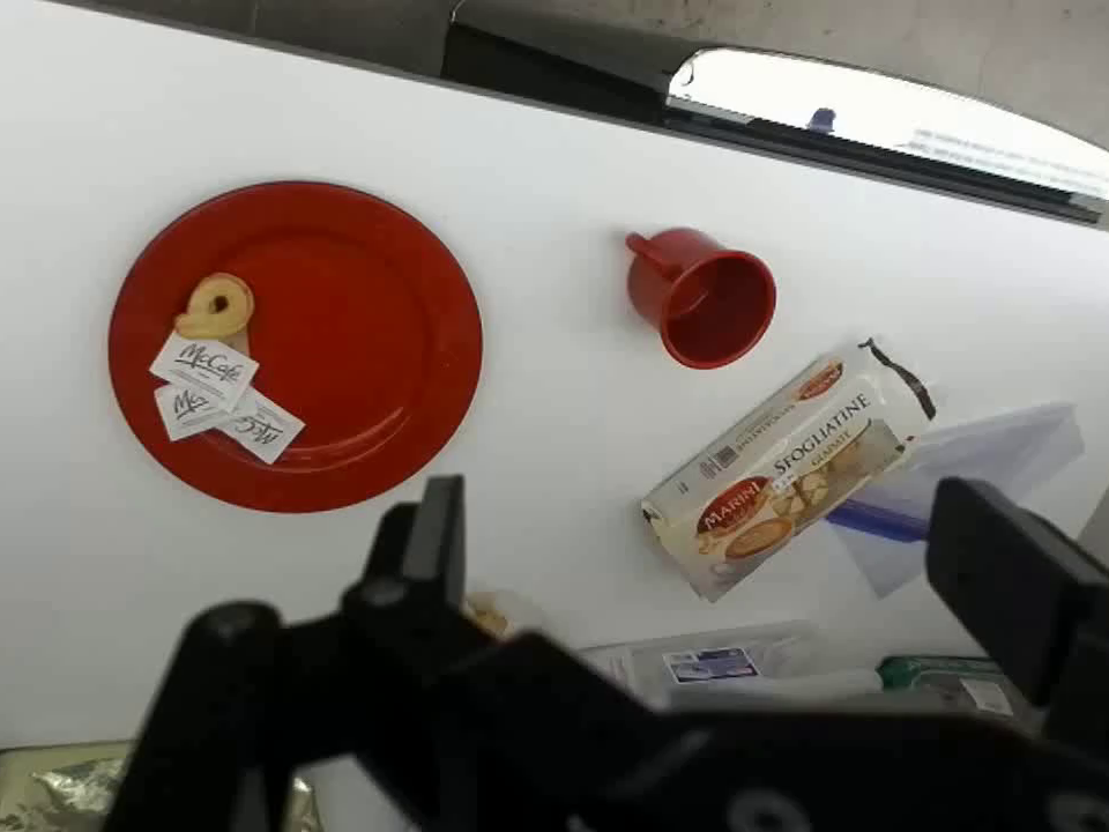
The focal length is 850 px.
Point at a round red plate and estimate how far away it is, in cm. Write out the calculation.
Location: (348, 311)
Edge pixels: (108, 347), (482, 347)
Span in pixels = 482 - 108 = 374 px
Physical span ≈ 25.9 cm
Distance = focal length × physical span / span in pixels = 850 × 25.9 / 374 = 58.9 cm
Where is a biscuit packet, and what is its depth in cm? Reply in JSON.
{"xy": [786, 469], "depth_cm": 75.0}
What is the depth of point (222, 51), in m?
0.52
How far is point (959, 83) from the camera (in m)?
1.63
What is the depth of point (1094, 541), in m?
0.96
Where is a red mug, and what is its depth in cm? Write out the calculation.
Location: (705, 294)
Edge pixels: (630, 300), (775, 296)
Span in pixels = √((775 - 630)² + (300 - 296)²) = 145 px
Physical span ≈ 10.9 cm
Distance = focal length × physical span / span in pixels = 850 × 10.9 / 145 = 63.9 cm
